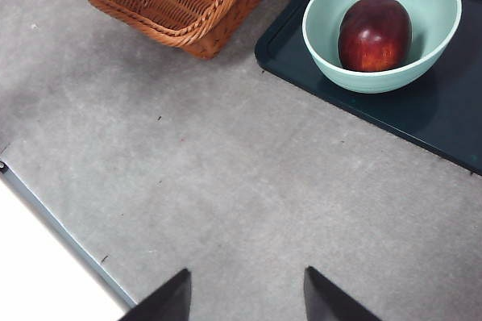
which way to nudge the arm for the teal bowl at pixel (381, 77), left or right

right

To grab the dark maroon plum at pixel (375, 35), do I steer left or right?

right

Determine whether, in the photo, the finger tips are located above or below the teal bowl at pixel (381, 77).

below

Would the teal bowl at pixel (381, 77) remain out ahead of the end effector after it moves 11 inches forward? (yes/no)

no

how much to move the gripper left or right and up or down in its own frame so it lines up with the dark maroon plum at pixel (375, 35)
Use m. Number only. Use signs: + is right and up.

(0.102, 0.084)

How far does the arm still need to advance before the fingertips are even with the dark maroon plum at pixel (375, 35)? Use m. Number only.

0.210

